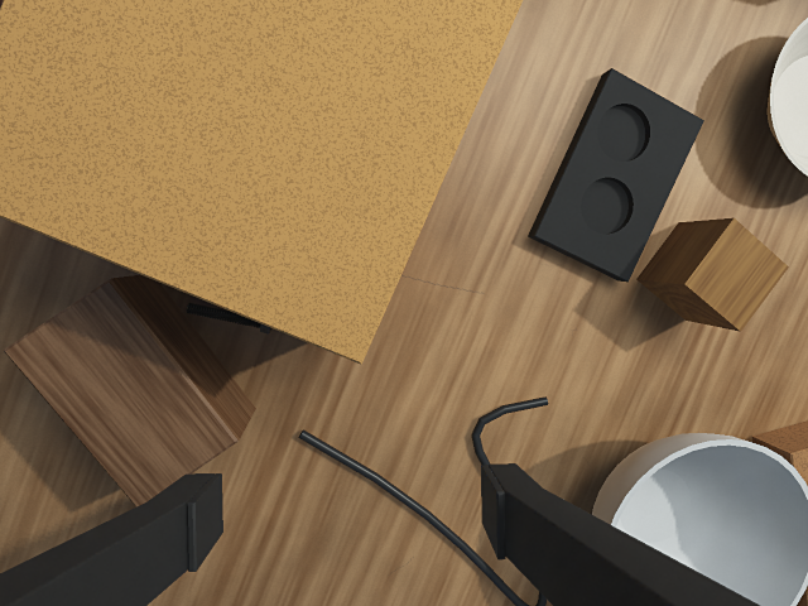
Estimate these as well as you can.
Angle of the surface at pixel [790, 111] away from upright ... 90°
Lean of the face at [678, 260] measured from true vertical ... 0°
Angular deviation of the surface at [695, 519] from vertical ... 80°
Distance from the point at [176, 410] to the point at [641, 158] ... 26.7 centimeters
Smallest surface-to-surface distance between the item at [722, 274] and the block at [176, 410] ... 22.7 centimeters
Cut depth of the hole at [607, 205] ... 0.5 centimeters
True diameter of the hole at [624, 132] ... 3.1 centimeters
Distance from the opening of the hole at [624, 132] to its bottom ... 0.4 centimeters
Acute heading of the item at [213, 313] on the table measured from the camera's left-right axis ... 14°
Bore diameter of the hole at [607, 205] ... 3.1 centimeters
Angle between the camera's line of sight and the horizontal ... 81°
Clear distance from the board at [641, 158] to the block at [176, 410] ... 17.6 centimeters
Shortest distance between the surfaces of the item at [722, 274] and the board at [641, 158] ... 1.0 centimeters
